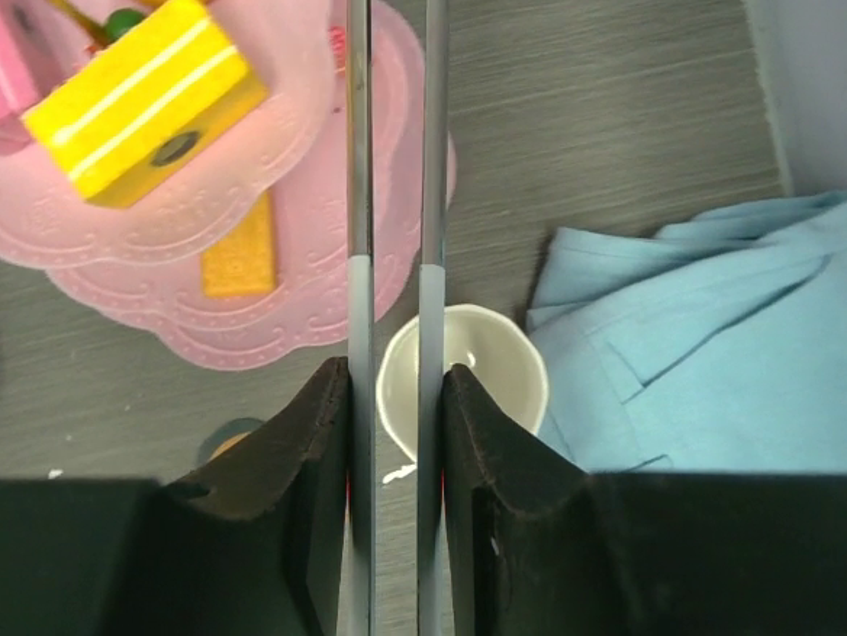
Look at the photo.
Give the position of the yellow sweet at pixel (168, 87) in the camera frame (x right, y down, z forward), in cm. [-7.0, -6.1, 18.3]
